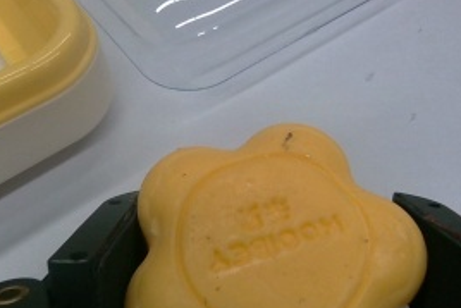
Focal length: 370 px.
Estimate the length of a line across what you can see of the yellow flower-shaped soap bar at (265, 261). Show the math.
True span ≈ 5.0 cm
Opposite edges: (149, 246), (420, 281)
Span in the image = √((420 - 149)² + (281 - 246)²) = 273 px
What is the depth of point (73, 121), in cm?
10.7
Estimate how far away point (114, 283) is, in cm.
7.0
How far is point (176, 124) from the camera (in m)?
0.128
